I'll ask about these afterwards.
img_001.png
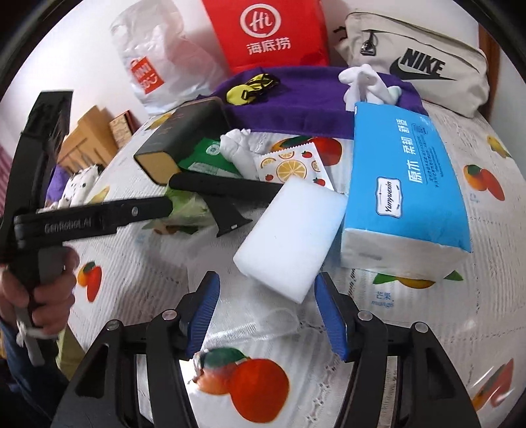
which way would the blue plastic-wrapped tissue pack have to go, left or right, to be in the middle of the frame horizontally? Left
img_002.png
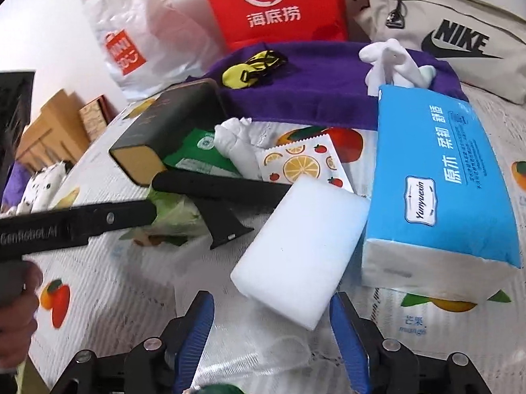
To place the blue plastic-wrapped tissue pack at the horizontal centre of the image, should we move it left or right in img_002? Left
